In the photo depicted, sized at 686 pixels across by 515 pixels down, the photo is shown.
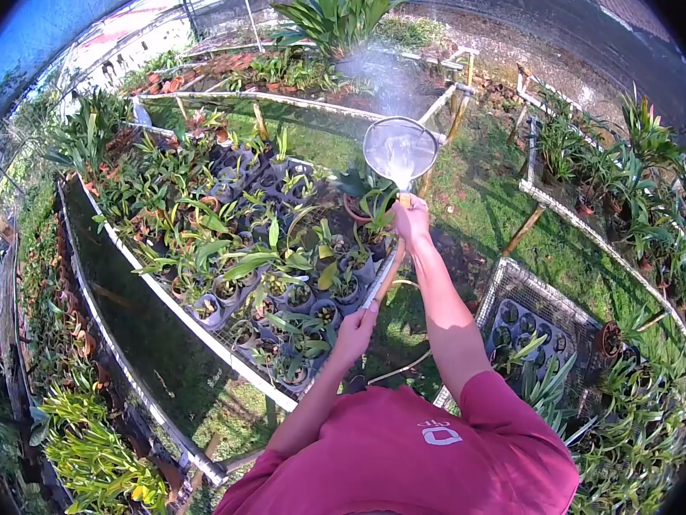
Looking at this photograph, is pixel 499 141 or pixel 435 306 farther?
pixel 499 141

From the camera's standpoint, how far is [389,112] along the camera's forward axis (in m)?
1.589

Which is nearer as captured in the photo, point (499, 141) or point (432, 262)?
point (432, 262)

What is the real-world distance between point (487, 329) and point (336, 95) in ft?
4.981

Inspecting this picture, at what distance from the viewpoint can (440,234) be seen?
1728mm

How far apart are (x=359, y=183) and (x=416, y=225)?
48.0 centimetres

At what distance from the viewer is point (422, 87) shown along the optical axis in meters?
1.450

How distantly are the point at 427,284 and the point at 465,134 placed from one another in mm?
2257

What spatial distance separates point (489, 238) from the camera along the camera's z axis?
1.667 meters

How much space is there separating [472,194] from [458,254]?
1.782 feet

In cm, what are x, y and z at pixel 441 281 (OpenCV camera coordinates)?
(17.7, 4.2, 44.9)

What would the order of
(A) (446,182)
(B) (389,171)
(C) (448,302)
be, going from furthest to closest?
(A) (446,182), (B) (389,171), (C) (448,302)

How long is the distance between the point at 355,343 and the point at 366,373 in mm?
961

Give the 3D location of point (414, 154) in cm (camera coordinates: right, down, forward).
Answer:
(18.9, -26.9, 63.7)

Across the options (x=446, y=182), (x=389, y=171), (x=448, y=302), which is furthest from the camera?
(x=446, y=182)

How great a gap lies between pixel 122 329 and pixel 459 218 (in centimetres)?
264.1

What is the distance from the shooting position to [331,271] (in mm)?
858

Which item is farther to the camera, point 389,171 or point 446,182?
point 446,182

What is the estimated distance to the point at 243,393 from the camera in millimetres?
1305

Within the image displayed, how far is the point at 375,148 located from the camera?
651mm

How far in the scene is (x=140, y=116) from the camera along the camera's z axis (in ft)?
7.662

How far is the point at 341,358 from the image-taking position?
0.467 metres

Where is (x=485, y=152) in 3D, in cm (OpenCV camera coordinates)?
(130.6, -96.6, 202.2)
